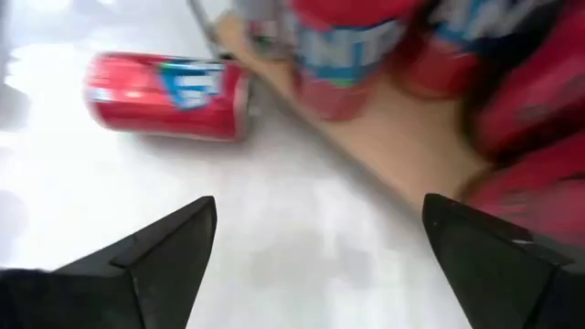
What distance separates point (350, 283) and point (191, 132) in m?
0.17

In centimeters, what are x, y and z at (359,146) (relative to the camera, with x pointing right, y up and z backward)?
(5.2, 1.5, -22.4)

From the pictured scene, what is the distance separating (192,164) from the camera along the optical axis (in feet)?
0.90

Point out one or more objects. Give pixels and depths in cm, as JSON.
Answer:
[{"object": "can", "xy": [338, 91], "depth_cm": 17.7}]

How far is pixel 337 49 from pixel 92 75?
0.19 m

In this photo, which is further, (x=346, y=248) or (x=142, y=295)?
(x=346, y=248)

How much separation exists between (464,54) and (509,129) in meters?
0.05

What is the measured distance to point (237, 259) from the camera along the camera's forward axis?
0.25 metres

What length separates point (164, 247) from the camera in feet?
0.24

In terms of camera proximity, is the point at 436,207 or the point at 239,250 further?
the point at 239,250

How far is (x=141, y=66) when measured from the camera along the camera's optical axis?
8.94 inches

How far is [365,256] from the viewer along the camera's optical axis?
24.3 centimetres

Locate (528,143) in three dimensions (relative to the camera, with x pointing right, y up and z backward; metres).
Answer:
(0.137, 0.013, -0.168)

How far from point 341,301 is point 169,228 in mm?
194

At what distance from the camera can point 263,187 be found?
0.26m

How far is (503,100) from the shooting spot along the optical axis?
164mm

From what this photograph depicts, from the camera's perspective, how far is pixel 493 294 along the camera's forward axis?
7.5cm

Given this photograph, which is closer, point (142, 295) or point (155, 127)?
point (142, 295)
